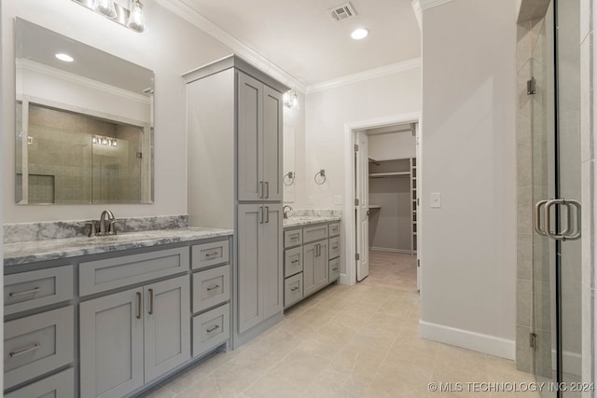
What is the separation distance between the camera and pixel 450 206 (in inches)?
94.3

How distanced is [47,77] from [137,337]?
5.43 feet

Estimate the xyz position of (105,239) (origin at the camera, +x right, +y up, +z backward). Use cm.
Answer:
(-117, -24, -181)

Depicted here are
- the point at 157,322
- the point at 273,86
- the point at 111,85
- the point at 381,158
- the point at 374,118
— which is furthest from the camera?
the point at 381,158

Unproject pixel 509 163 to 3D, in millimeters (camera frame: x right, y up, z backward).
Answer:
(1544, 259, -2184)

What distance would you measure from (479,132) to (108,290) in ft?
8.75

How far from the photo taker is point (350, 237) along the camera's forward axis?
12.9 ft

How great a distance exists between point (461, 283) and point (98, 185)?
2.76 meters

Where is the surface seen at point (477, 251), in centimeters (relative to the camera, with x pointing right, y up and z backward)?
(137, -40, -229)

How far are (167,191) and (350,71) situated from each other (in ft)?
8.93

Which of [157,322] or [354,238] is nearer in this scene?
[157,322]

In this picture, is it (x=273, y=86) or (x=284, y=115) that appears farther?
(x=284, y=115)

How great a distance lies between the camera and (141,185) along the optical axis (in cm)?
227

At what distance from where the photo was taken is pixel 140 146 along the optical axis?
7.45ft

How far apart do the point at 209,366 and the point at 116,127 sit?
5.96 feet

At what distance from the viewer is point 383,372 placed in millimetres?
2004

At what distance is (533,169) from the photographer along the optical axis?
2021mm

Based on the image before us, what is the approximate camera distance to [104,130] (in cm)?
208

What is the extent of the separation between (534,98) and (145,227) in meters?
2.87

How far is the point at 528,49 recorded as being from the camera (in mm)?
2070

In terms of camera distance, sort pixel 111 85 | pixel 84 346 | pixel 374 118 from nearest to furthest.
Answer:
pixel 84 346, pixel 111 85, pixel 374 118

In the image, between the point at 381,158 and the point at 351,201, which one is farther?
the point at 381,158

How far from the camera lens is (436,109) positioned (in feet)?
8.01
